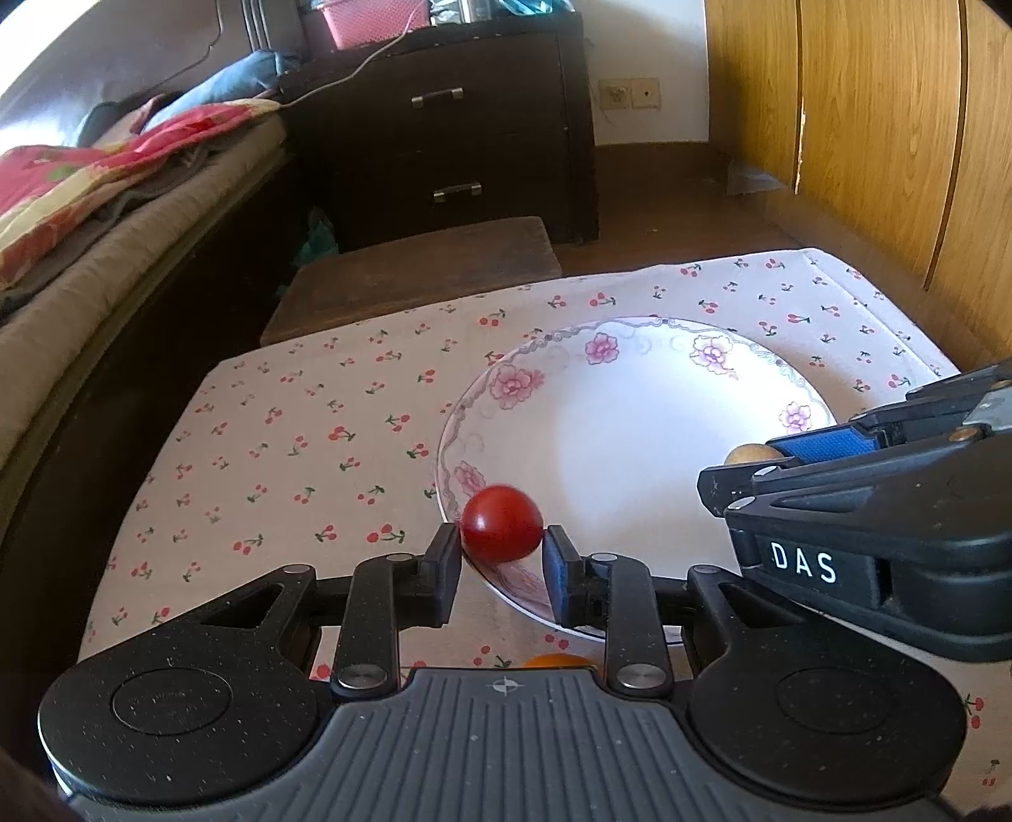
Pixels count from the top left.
Viewing this photo on a small screen that starts at the top and scrolls down, which of the dark dresser or the red cherry tomato seen at <500, 523> comes into view first?
A: the dark dresser
B: the red cherry tomato
=> A
Suppose another picture is butted against this photo's left edge. Is the cherry-print cloth seen at <300, 452> nearer that shared border than the opposite edge?
A: yes
B: no
=> A
Does the red cherry tomato seen at <500, 523> fall short of being as far from the camera as the dark dresser?
A: yes
B: no
=> A
